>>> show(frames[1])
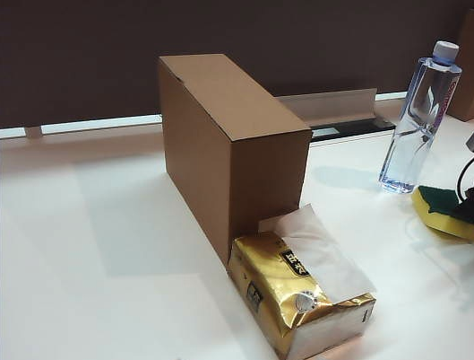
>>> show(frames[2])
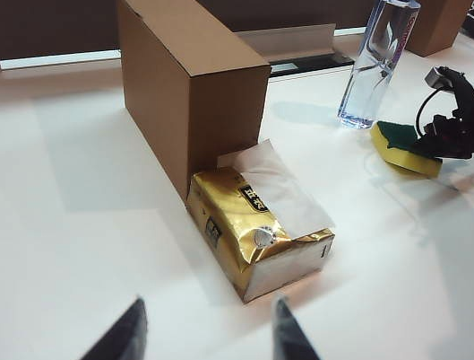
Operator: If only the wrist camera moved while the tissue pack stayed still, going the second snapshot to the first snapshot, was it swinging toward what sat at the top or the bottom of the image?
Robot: the top
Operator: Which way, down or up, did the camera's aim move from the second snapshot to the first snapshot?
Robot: up
